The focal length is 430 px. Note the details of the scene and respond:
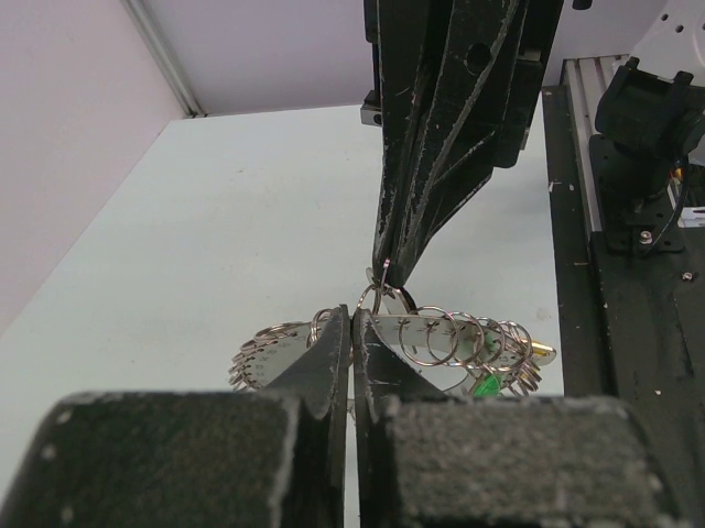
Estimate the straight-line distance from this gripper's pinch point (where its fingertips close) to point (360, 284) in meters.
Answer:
0.357

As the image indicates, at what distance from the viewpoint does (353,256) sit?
53.7cm

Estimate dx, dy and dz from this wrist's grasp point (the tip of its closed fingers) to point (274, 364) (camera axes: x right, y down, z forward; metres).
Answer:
(-0.037, 0.029, 0.057)

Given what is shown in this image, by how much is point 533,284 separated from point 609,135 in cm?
17.0

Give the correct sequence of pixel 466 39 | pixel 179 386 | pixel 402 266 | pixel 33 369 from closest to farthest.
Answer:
1. pixel 466 39
2. pixel 402 266
3. pixel 179 386
4. pixel 33 369

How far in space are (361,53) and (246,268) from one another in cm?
46.0

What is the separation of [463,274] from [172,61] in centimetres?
72.6

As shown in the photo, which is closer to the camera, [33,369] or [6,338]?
[33,369]

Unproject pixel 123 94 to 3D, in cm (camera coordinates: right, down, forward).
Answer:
(-41.8, -31.2, 76.7)

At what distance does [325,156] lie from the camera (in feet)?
2.236

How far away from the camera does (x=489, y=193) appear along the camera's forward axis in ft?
1.826

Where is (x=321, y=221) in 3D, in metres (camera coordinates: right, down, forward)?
(-0.048, -0.062, 0.590)

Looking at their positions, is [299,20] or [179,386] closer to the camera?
[179,386]

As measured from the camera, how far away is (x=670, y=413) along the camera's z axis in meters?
0.345

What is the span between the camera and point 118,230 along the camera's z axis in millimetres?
681

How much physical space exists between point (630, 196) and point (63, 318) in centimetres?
73.2

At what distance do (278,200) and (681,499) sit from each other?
0.550 metres

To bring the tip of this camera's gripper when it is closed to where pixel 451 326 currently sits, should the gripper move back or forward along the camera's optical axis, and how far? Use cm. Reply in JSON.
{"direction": "forward", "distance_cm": 2.5}

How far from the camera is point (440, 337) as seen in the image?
0.578ft

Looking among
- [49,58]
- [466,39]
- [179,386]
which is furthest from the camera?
[49,58]

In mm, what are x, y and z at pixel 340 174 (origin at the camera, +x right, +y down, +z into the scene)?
(-22, -139, 645)

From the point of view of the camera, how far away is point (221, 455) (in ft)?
0.105

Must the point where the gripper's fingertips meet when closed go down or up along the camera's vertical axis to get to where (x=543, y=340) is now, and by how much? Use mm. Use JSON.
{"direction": "down", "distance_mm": 53}

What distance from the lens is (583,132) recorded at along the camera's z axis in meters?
0.583

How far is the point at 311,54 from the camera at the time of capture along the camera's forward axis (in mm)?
784

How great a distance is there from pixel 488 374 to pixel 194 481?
0.177 meters

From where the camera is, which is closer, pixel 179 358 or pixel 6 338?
pixel 179 358
